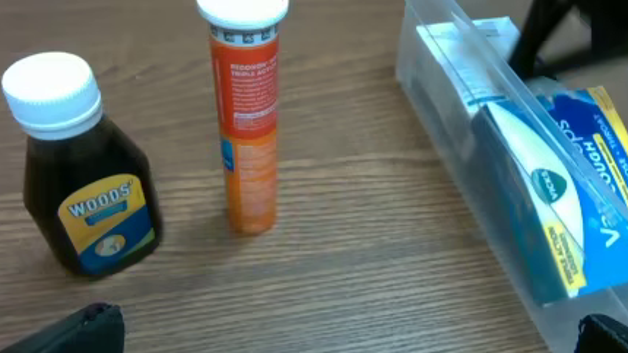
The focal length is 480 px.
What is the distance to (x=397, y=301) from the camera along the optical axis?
245 millimetres

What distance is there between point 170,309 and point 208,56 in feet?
0.704

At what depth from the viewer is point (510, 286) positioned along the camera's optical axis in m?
0.253

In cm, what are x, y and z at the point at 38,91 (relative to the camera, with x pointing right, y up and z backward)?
(-9.7, 3.0, -17.2)

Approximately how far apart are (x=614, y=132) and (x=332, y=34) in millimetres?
240

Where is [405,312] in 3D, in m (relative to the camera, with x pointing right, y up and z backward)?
(0.047, -0.070, -0.240)

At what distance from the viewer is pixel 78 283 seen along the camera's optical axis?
243 mm

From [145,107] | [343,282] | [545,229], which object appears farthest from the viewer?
[145,107]

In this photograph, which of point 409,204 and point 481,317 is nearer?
point 481,317

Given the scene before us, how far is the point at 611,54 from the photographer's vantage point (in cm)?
21.9

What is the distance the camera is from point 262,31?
0.172 meters

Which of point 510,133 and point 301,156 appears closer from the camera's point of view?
point 510,133

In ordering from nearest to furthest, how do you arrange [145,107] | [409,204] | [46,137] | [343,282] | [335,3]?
[46,137], [343,282], [409,204], [145,107], [335,3]

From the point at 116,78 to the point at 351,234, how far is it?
21.1cm

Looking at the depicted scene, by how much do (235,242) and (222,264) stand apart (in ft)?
0.049

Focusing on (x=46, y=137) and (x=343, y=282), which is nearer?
(x=46, y=137)

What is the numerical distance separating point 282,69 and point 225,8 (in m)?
0.204

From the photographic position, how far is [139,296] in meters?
0.240

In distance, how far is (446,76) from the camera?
0.926ft

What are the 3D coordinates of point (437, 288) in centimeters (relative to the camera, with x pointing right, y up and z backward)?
(6.6, -6.0, -25.1)

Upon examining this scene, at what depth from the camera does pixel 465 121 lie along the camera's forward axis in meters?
0.268

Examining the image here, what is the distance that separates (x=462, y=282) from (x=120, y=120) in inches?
9.42

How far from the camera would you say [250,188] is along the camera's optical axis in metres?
0.238
